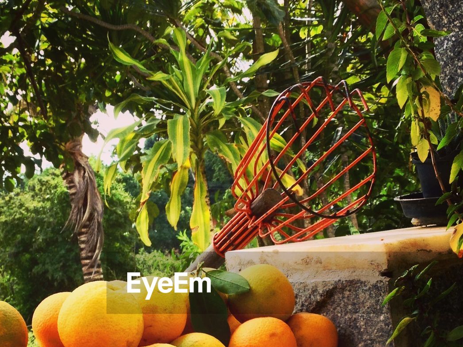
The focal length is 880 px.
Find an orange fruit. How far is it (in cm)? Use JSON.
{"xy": [100, 324], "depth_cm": 75.4}
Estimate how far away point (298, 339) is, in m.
0.87
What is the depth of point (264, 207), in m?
1.01
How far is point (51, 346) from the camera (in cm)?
81.3
